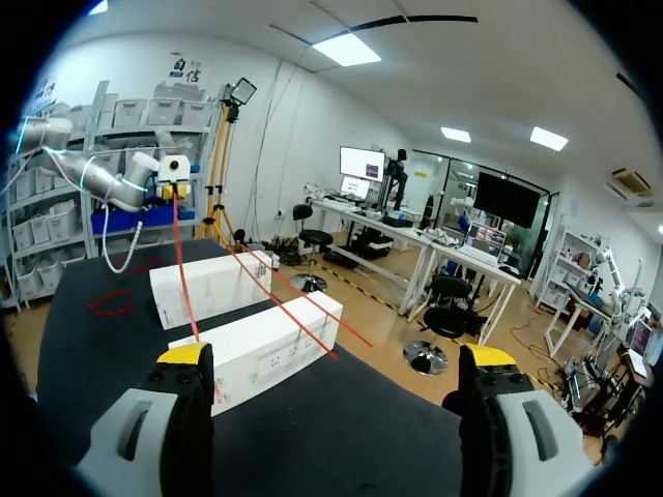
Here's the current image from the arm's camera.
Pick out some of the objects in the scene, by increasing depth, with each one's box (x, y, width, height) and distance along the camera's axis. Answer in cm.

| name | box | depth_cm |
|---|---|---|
| white cardboard box | [200, 291, 143, 125] | 23.9 |
| white cardboard box | [149, 252, 122, 77] | 39.7 |
| black stool | [403, 275, 68, 101] | 131.8 |
| black television screen | [473, 172, 68, 56] | 141.8 |
| laptop | [458, 222, 49, 44] | 159.9 |
| yellow tripod | [195, 103, 43, 142] | 175.1 |
| black stool | [290, 204, 43, 89] | 220.1 |
| computer monitor | [340, 147, 45, 35] | 235.0 |
| computer monitor | [341, 176, 29, 23] | 253.6 |

